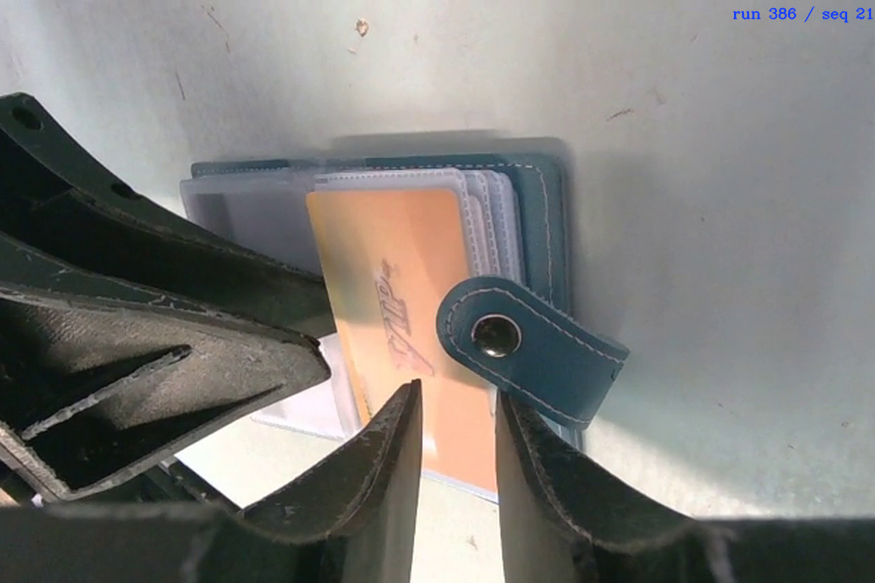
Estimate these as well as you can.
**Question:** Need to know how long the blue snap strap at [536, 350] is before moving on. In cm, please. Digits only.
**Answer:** 4.2

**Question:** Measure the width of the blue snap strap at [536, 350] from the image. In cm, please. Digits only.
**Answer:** 2.2

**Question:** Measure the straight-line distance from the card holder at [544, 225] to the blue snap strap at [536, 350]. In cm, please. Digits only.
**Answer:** 2.7

